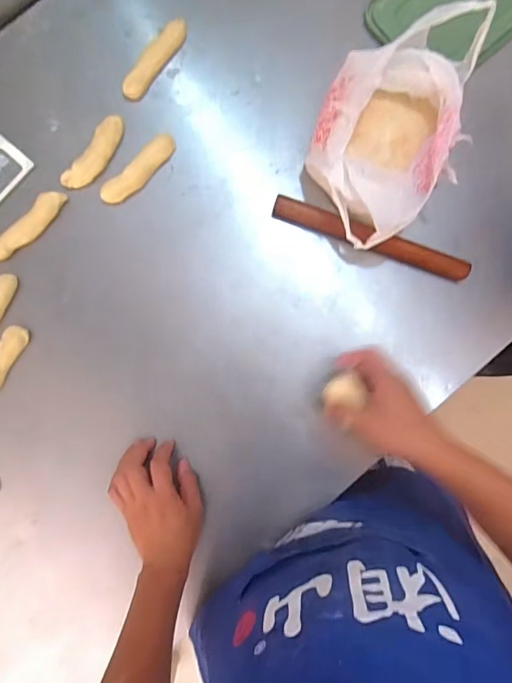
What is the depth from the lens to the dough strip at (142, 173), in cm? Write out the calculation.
Opposite edges: (104, 203), (173, 140)
Physical size parallel to the image plane ≈ 12.5 cm
Size in pixels = √((173 − 104)² + (203 − 140)²) = 93 px
Focal length ≈ 450 px
Depth = focal length × physical size ÷ size in pixels = 450 × 12.5 ÷ 93 = 60.5 cm
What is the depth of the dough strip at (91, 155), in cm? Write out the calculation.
Opposite edges: (121, 118), (68, 189)
Physical size parallel to the image plane ≈ 11.9 cm
Size in pixels = √((121 − 68)² + (189 − 118)²) = 89 px
Depth = focal length × physical size ÷ size in pixels = 450 × 11.9 ÷ 89 = 60.2 cm
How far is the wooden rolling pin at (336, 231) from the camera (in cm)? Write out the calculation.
Opposite edges: (274, 205), (468, 275)
Physical size parallel to the image plane ≈ 28.0 cm
Size in pixels = √((468 − 274)² + (275 − 205)²) = 206 px
Depth = focal length × physical size ÷ size in pixels = 450 × 28.0 ÷ 206 = 61.2 cm
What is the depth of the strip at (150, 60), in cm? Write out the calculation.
Opposite edges: (183, 20), (125, 97)
Physical size parallel to the image plane ≈ 13.2 cm
Size in pixels = √((183 − 125)² + (97 − 20)²) = 96 px
Depth = focal length × physical size ÷ size in pixels = 450 × 13.2 ÷ 96 = 61.9 cm
